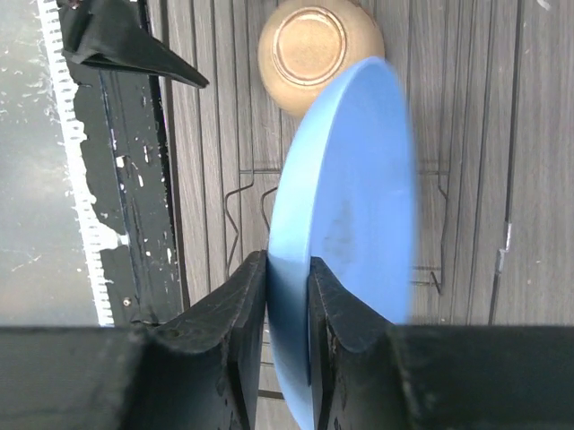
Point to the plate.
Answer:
[350, 215]

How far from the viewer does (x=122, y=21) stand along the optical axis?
6.19 inches

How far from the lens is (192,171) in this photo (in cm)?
44.1

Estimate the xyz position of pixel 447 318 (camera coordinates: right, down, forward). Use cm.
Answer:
(16.6, 10.7, 39.8)

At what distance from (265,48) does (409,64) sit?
14.3cm

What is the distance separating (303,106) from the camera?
0.321 metres

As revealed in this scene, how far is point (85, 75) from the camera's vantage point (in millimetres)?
445

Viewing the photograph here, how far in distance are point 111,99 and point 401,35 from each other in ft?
1.059

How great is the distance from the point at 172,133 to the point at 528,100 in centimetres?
36.0

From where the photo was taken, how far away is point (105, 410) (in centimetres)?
3.0

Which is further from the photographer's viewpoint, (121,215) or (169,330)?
(121,215)

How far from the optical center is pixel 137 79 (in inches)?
17.07

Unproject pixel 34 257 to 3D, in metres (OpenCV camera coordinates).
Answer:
(-0.338, 0.057, 0.520)

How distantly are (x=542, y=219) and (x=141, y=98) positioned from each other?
1.430ft

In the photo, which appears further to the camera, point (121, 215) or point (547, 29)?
point (121, 215)

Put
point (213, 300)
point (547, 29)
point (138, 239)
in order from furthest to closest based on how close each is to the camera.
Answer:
point (138, 239) → point (547, 29) → point (213, 300)

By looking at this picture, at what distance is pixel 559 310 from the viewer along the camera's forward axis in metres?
0.373

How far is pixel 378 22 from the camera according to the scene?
0.363 meters
